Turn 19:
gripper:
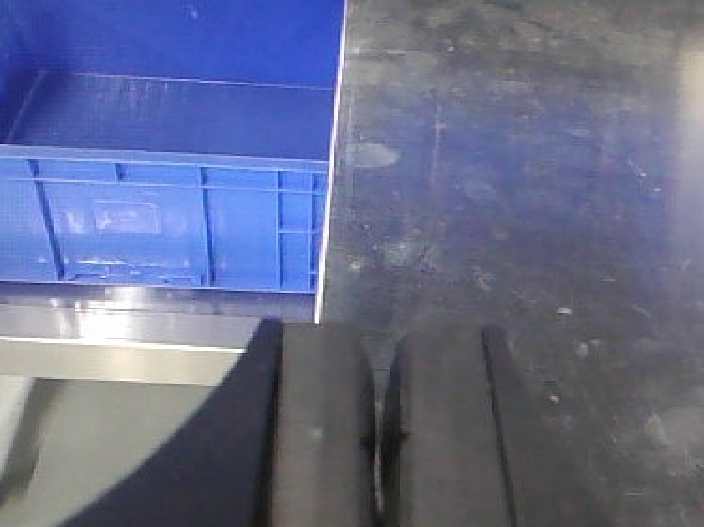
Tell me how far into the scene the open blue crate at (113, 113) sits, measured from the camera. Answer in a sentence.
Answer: As far as I can tell, the open blue crate at (113, 113) is 1027 mm from the camera.
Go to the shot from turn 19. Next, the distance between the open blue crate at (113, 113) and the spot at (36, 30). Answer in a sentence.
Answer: As the crow flies, the open blue crate at (113, 113) to the spot at (36, 30) is 125 mm.
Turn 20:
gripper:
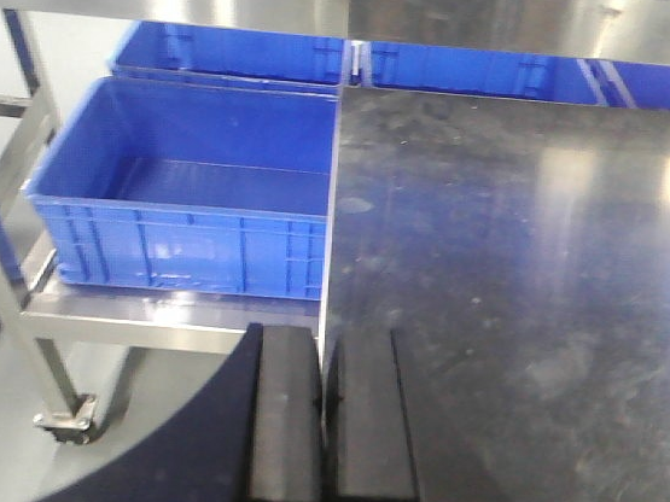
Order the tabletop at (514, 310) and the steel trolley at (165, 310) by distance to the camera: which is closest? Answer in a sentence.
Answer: Comparing the tabletop at (514, 310) and the steel trolley at (165, 310), the smaller distance from the camera belongs to the tabletop.
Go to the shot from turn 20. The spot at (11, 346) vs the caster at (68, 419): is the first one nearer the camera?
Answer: nope
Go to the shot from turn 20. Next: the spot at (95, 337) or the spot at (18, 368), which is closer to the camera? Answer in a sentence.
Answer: Depth-wise, of the spot at (95, 337) and the spot at (18, 368), the nearer is the spot at (95, 337).
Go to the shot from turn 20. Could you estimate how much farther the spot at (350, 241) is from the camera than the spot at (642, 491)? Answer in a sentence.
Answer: Depth-wise, the spot at (350, 241) exceeds the spot at (642, 491) by 104 mm.
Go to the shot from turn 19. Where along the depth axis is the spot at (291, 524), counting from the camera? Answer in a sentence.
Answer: The spot at (291, 524) has a depth from the camera of 88 mm.
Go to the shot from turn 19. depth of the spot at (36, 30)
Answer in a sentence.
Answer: From where the picture was taken, the spot at (36, 30) is about 1018 mm away.
